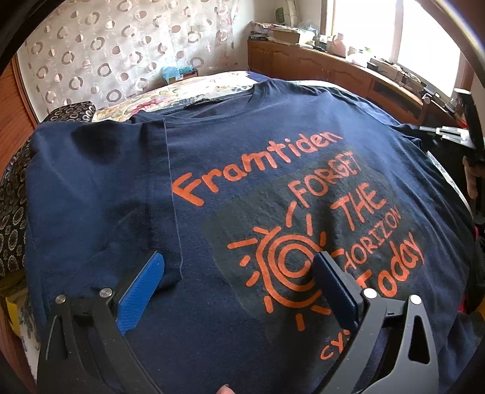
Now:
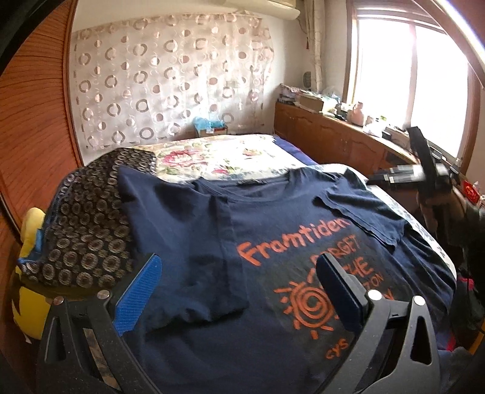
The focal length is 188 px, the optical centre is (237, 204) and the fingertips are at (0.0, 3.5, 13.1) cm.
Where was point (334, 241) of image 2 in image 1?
[322, 159]
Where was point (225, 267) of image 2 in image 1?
[148, 214]
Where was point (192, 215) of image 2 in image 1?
[117, 154]
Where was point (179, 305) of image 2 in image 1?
[87, 282]
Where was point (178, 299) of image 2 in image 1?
[86, 272]
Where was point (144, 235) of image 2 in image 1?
[43, 192]
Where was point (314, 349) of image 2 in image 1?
[300, 349]
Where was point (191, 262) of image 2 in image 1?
[110, 216]
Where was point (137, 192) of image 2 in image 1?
[45, 144]
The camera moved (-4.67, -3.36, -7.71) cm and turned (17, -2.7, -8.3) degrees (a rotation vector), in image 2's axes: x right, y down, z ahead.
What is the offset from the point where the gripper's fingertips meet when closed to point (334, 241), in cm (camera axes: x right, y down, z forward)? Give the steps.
In image 1: (322, 159)
Lens distortion: too large to triangulate
Estimated depth ≈ 24.0 cm
Right of the camera ≈ 13.8 cm
Down from the camera ≈ 5.2 cm
From the fingertips = (right, down, depth) - fingertips = (13.8, 5.2, 24.0) - (0.0, 3.5, 13.1) = (13.8, 1.7, 10.9) cm
Between the fingers? no
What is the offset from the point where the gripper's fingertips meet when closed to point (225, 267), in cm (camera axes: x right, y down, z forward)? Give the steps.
In image 1: (148, 214)
Lens distortion: small
With the camera's turn undone = (148, 214) rotated by (-17, 2.7, 8.3) degrees = (150, 258)
Disparity in x = 150 - 225 = -75 px
Pixels from centre = 150 - 237 = -87 px
Depth = (focal length · move right - pixels from centre · move ahead) / disparity = (188 · (-4.67) - (-87) · (-7.71)) / (-75) = (-877.96 - 670.77) / (-75) = -1548.73 / (-75) = 20.6 cm
Right of the camera ≈ -1.3 cm
Down from the camera ≈ 7.1 cm
From the fingertips = (right, down, depth) - fingertips = (-1.3, 7.1, 20.6) - (0.0, 3.5, 13.1) = (-1.3, 3.6, 7.5) cm
Between the fingers? no
